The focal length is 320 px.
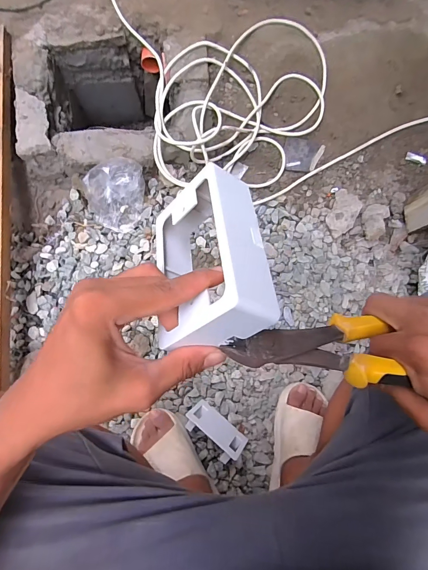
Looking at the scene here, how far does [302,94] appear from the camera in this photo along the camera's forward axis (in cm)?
83.6

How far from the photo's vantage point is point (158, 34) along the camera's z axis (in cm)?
82.6

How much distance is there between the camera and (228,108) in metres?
0.819

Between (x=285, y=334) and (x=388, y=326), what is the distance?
0.084 m

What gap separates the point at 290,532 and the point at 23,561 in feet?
0.774

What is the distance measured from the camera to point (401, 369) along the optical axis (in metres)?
0.217

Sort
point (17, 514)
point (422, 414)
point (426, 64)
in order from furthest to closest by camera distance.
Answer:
1. point (426, 64)
2. point (17, 514)
3. point (422, 414)

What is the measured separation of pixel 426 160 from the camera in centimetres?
80.6

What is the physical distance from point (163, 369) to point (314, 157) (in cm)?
78.9

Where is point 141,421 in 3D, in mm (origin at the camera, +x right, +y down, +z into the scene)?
(-144, 271, 629)

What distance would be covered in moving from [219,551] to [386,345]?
24.8 centimetres

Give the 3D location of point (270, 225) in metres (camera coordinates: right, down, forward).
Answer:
(0.142, -0.149, 0.792)

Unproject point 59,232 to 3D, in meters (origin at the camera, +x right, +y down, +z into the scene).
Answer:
(-0.400, -0.135, 0.822)

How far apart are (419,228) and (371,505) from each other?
664 mm

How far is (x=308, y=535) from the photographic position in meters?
0.301

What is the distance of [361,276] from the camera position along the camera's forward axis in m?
0.750

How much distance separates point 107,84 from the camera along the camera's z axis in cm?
93.9

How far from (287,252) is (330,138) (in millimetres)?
335

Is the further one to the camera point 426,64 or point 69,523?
point 426,64

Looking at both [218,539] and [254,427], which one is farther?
[254,427]

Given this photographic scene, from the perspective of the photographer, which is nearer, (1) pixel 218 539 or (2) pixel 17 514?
(2) pixel 17 514

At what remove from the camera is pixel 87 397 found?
17.2 centimetres

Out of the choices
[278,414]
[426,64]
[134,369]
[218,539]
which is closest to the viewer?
[134,369]
